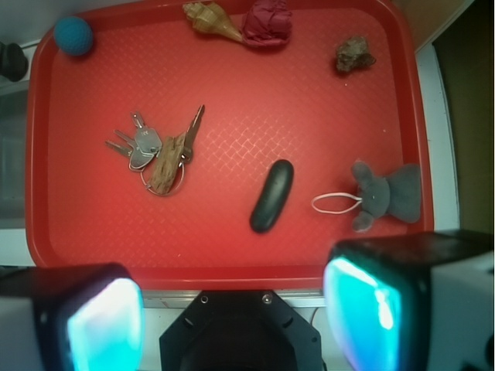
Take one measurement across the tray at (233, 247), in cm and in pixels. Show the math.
Physical size: about 24.7 cm
Opposite edges: (227, 41), (230, 287)
Size in pixels = sqrt((230 - 227)^2 + (287 - 41)^2) = 246 px
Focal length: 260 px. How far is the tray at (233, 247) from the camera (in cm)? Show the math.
Depth = focal length * physical size / size in pixels = 260 * 24.7 / 246 = 26.1 cm
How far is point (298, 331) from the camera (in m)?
0.224
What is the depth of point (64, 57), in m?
0.275
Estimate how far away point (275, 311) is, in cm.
22.4
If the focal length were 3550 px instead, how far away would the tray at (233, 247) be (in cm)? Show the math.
Depth = focal length * physical size / size in pixels = 3550 * 24.7 / 246 = 356.4 cm
